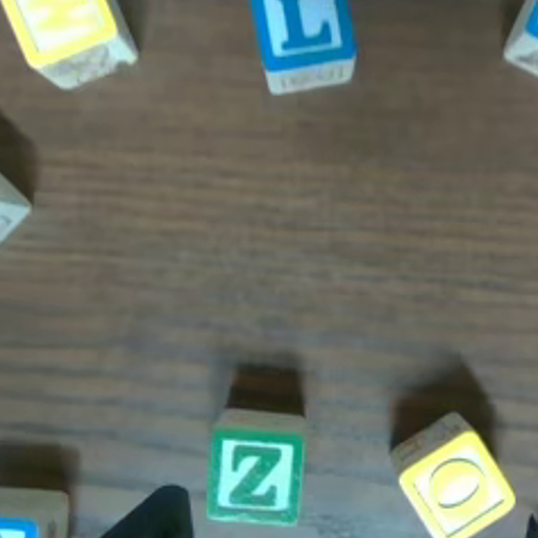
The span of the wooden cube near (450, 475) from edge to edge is three centimetres.
